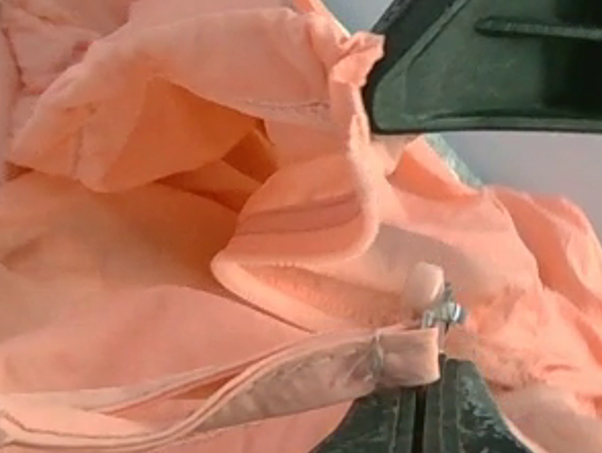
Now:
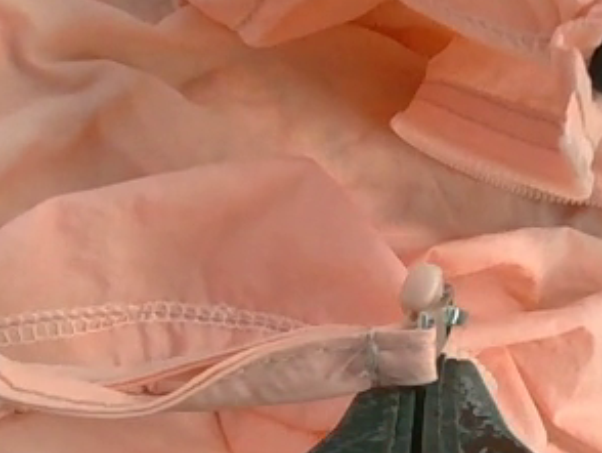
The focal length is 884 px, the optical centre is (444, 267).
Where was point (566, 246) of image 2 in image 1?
hidden
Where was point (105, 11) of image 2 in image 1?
out of view
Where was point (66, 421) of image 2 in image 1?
out of view
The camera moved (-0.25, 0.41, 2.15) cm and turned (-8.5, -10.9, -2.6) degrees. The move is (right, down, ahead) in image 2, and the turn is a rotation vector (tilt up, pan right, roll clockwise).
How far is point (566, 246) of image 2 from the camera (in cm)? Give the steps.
Match in image 1: hidden, so can't triangulate
Depth by eye ~ 30.8 cm
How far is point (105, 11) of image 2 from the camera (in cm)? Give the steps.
Match in image 1: out of view, so can't triangulate
Depth by eye ~ 21.2 cm
